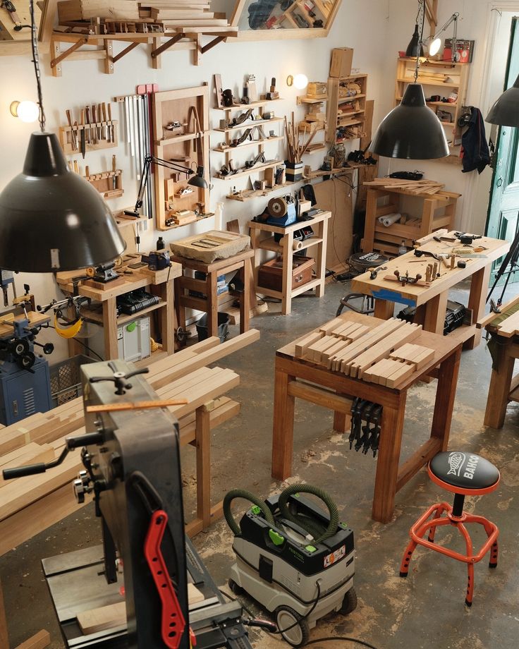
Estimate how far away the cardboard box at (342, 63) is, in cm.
822.7
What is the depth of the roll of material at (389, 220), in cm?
905.5
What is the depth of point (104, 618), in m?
2.295
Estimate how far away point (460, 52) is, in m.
8.328
